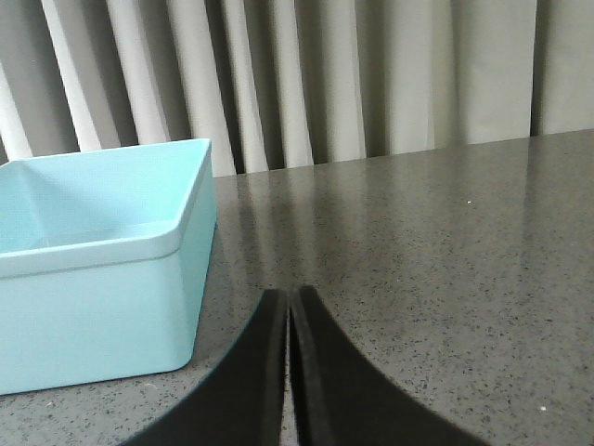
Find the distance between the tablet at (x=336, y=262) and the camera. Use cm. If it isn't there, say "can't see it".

can't see it

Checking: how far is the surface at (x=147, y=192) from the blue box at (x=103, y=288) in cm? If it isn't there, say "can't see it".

It's about 31.4 cm.

